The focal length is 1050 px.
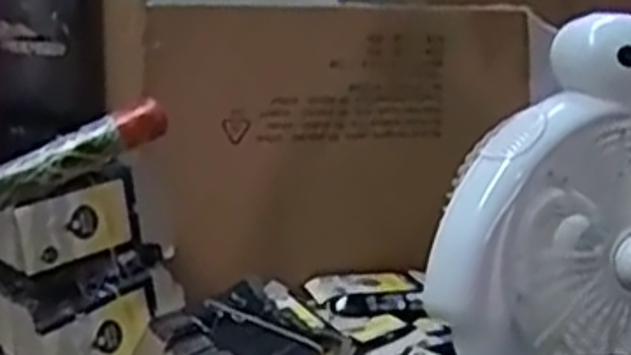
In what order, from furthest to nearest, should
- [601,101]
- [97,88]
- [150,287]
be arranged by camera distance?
[97,88] → [150,287] → [601,101]

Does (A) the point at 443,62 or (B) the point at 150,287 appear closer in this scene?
(B) the point at 150,287

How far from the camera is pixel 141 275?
0.743 m

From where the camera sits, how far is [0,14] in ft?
2.560

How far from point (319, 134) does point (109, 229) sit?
0.719ft

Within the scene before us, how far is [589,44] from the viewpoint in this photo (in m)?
0.690

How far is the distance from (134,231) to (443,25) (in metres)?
0.333

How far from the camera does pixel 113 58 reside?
836mm

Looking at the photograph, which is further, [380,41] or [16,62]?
[380,41]

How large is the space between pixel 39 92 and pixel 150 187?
0.117 metres

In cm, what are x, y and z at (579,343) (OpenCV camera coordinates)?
(20.1, 12.6, 80.8)

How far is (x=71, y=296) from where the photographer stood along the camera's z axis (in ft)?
2.317

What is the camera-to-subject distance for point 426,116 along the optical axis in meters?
0.915

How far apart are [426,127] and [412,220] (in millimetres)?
82

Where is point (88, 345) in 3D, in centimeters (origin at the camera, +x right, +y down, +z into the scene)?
(-15.0, 11.1, 69.7)

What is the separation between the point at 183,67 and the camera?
81.5 centimetres

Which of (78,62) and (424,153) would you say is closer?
(78,62)

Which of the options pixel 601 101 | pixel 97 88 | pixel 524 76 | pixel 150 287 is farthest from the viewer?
pixel 524 76

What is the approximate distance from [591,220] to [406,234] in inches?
9.41

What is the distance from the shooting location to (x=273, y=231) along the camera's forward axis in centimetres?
89.0

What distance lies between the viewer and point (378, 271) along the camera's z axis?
0.915 m

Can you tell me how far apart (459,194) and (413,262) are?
0.690 ft

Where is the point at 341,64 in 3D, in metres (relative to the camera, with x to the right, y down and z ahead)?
(0.022, -0.096, 0.893)
